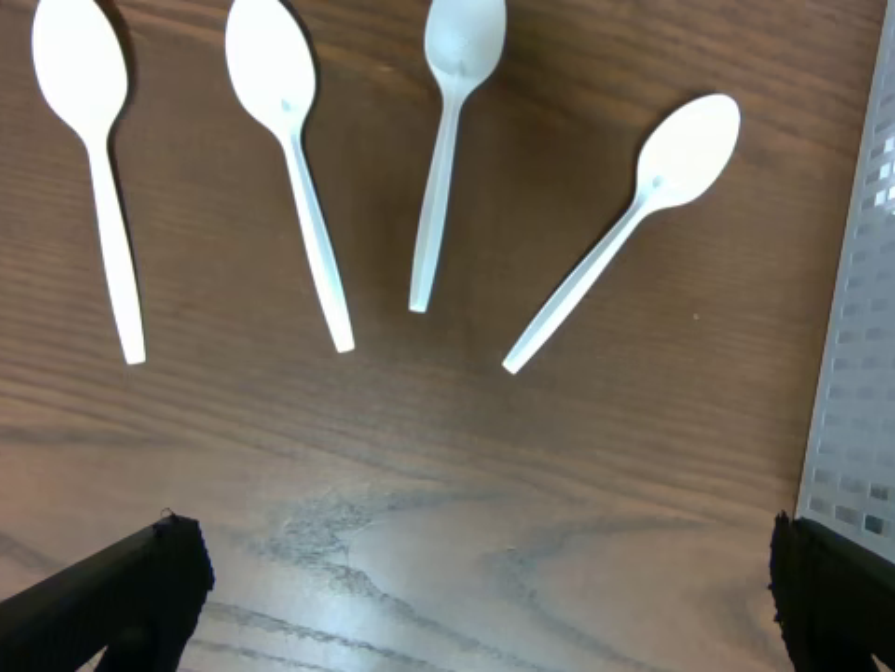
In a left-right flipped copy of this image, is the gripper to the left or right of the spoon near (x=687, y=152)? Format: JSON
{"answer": "right"}
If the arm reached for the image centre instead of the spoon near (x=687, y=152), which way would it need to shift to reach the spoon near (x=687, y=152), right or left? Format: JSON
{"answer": "right"}
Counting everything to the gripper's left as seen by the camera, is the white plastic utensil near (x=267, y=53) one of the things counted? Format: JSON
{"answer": "yes"}
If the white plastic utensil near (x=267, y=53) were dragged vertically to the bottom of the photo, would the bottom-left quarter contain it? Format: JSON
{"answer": "yes"}
